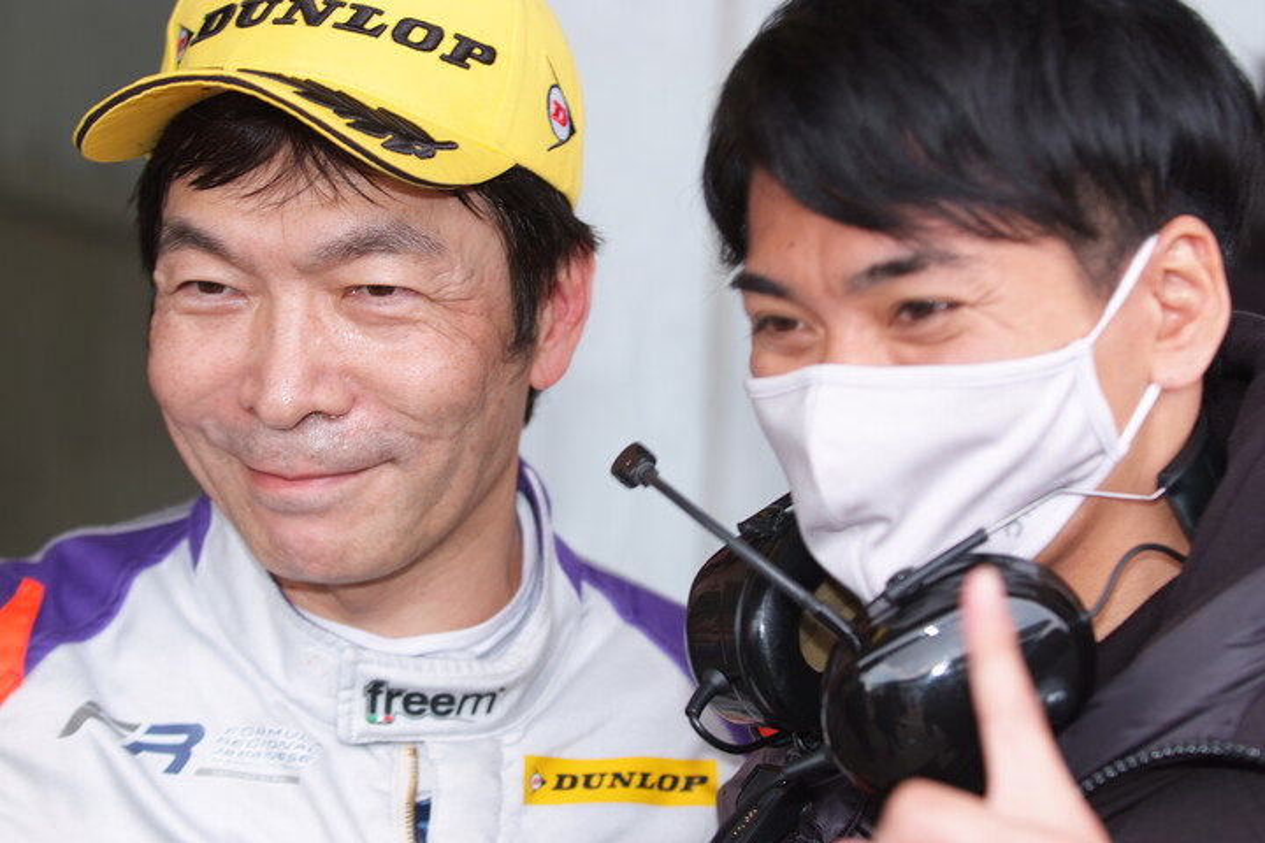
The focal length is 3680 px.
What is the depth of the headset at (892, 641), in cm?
131.7
